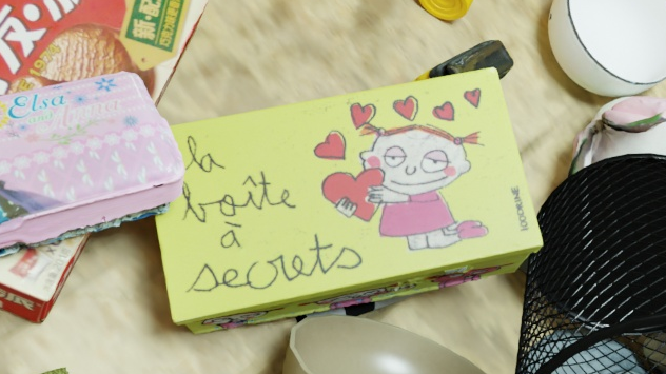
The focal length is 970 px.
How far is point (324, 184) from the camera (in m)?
0.556
